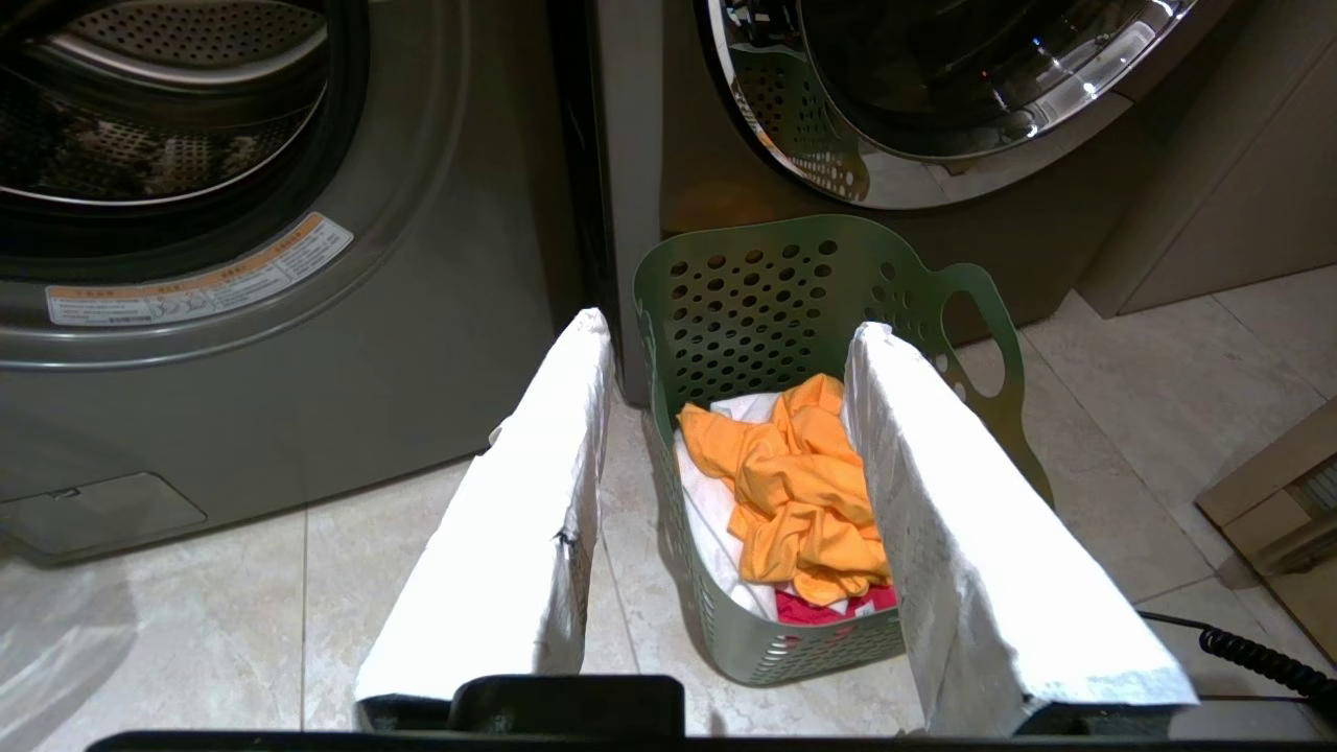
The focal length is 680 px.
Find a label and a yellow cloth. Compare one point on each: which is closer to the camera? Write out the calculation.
Label: pixel (188, 299), depth ≈ 56.3 cm
Yellow cloth: pixel (787, 463), depth ≈ 63.4 cm
Compare the depths: 56.3 < 63.4
Closer to the camera: label
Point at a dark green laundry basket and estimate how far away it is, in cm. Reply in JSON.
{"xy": [758, 294], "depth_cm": 72.3}
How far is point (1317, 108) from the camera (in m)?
0.755
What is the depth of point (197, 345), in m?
0.581
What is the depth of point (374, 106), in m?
0.491
